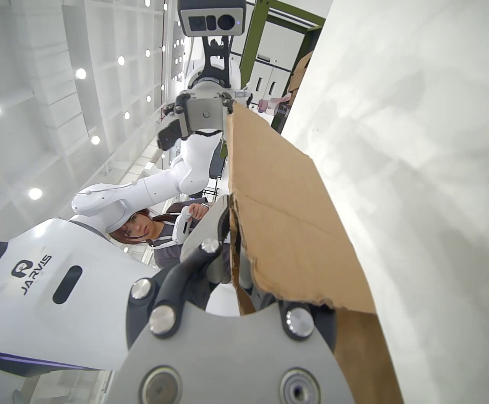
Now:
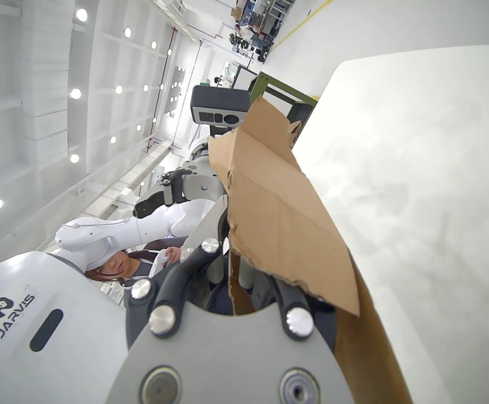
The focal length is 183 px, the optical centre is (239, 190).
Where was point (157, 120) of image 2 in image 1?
[166, 87]
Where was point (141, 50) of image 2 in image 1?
[135, 11]
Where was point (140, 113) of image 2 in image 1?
[147, 82]
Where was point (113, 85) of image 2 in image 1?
[115, 57]
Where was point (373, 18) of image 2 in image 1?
out of view
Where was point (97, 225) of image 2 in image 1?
[108, 189]
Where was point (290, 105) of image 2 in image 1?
[302, 35]
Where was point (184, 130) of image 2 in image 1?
hidden
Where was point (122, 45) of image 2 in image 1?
[115, 10]
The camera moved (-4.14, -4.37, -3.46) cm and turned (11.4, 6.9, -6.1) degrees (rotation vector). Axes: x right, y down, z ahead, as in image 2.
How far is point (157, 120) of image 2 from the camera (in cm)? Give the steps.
Same point in image 1: (166, 87)
Lens distortion: small
Without the rotation = (166, 87) rotated by (-11.4, -6.9, 6.1) degrees = (156, 119)
Parallax in x = 156 - 157 = -1 px, too small to triangulate
Estimated depth: about 694.1 cm
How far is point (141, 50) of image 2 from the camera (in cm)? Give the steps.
Same point in image 1: (135, 11)
Lens distortion: too large to triangulate
Estimated depth: about 521.3 cm
